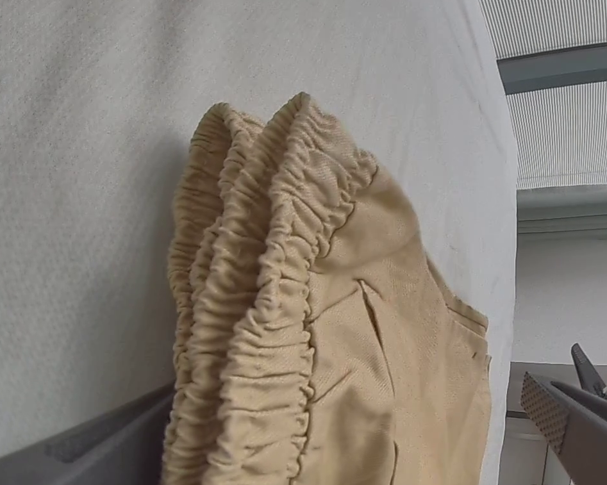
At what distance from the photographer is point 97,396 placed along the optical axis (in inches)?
3.38

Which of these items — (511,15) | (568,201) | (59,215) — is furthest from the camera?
(568,201)

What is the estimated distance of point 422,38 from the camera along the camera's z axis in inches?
11.22

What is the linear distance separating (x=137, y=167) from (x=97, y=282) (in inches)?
1.42

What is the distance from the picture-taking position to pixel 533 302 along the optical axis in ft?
5.255

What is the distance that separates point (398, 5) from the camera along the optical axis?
9.52 inches

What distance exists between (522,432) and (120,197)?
2.600m

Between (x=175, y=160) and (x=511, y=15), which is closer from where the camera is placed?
(x=175, y=160)

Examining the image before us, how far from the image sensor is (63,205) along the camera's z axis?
0.081 m

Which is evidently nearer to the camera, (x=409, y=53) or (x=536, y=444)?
(x=409, y=53)

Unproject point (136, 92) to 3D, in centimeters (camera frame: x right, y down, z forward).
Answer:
(-5.4, -4.6, 9.5)

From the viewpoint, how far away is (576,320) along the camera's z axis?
141.9cm

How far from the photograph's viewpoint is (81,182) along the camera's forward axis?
0.277 feet

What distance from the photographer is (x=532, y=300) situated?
5.284 ft

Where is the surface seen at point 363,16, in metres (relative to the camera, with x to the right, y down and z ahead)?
(0.037, -0.157, 0.197)

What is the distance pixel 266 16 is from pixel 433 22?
294 millimetres

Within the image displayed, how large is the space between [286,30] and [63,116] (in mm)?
111

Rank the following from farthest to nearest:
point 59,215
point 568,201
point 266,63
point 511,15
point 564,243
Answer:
point 564,243, point 568,201, point 511,15, point 266,63, point 59,215

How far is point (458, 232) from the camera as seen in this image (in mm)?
354

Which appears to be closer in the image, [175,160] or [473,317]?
[175,160]

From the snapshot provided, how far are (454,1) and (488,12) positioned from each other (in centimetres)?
79.6

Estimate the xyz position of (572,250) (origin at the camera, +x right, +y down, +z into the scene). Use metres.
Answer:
(1.548, 0.071, 1.535)

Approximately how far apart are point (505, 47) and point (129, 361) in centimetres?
149.5
